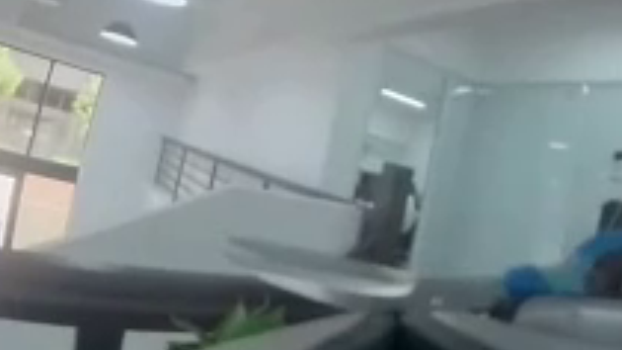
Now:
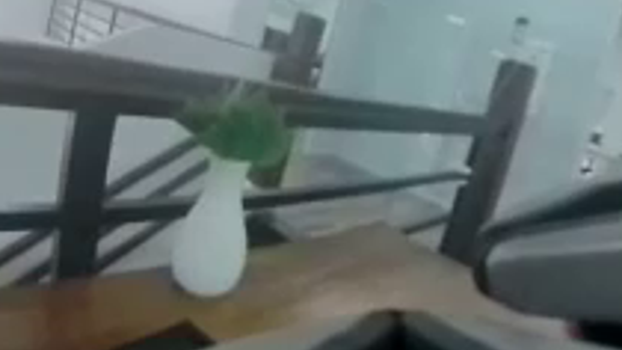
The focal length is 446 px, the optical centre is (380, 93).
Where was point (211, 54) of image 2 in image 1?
[297, 215]
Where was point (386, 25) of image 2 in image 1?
[484, 163]
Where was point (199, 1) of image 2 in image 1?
[293, 153]
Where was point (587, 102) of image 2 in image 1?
out of view
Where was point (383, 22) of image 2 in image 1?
[481, 160]
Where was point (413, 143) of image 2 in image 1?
hidden
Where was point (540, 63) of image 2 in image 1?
out of view
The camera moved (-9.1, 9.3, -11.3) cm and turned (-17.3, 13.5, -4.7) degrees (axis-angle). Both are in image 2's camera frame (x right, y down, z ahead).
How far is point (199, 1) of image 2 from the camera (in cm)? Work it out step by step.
Match in image 1: (293, 153)
Lens distortion: too large to triangulate
Estimated depth: about 366.9 cm
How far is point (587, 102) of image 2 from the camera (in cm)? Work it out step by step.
Match in image 1: out of view, so can't triangulate
Estimated depth: about 344.2 cm
